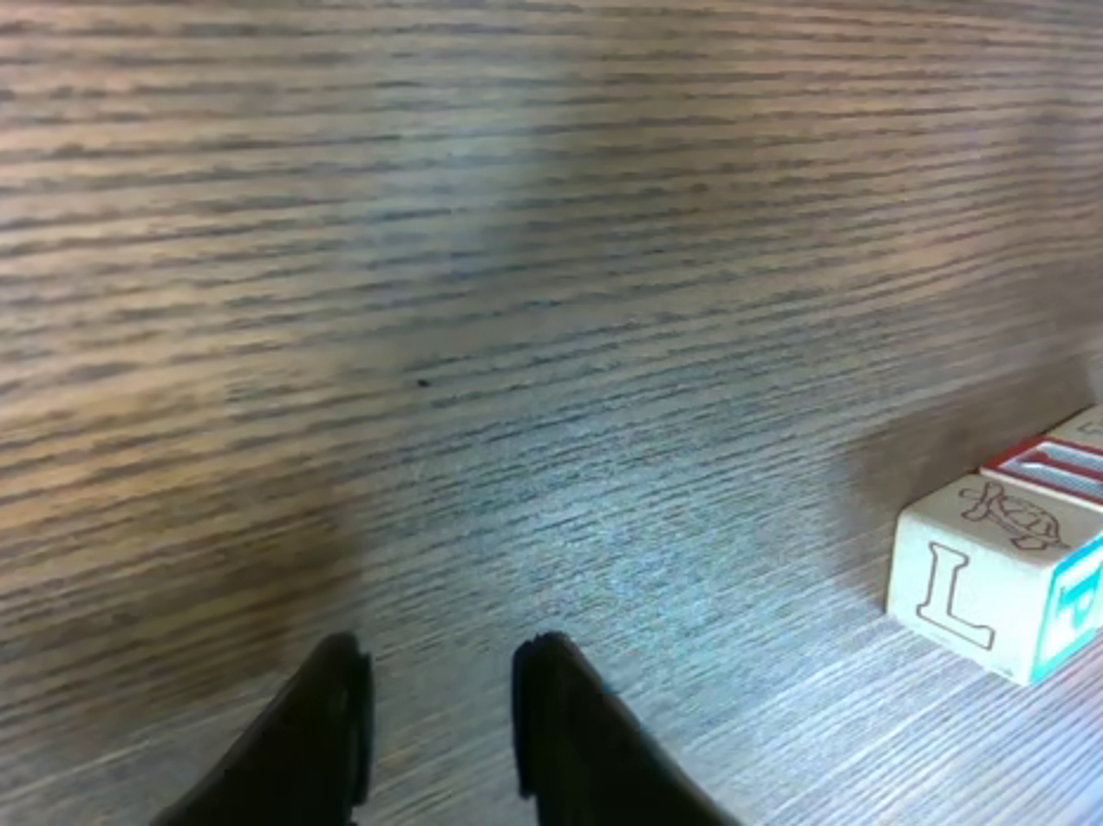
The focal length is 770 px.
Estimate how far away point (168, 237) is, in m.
0.081
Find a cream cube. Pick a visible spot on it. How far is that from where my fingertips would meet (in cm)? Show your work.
Where the fingertips would meet: pixel (444, 674), depth: about 9.5 cm
Cream cube: pixel (1004, 553), depth: about 15.3 cm
Ahead = object depth - fingertip depth = 15.3 - 9.5 = 5.8 cm
Right of the fingertips: about 11.3 cm
Down from the fingertips: about -0.3 cm
Total distance = sqrt(ahead^2 + right^2 + down^2) = sqrt(5.8^2 + 11.3^2 + (-0.3)^2) = 12.7 cm
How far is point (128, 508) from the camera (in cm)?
8.6
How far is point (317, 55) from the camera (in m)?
0.084
